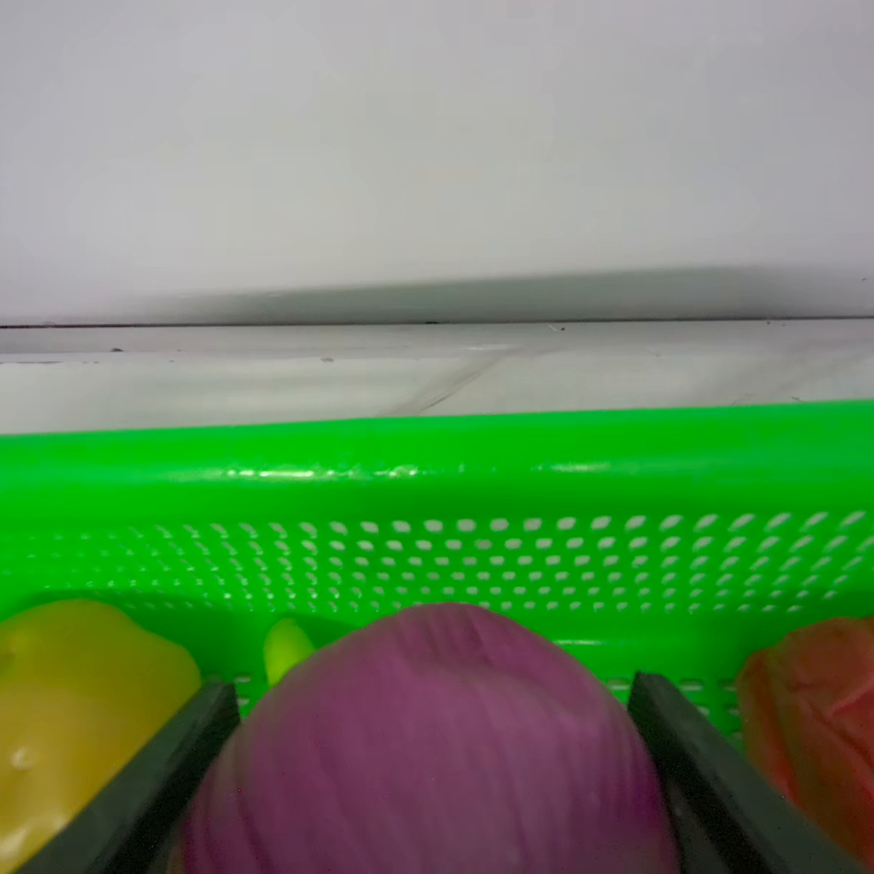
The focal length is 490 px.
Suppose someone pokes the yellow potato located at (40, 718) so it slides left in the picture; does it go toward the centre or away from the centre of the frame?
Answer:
away from the centre
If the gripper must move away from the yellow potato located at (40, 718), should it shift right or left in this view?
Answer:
right
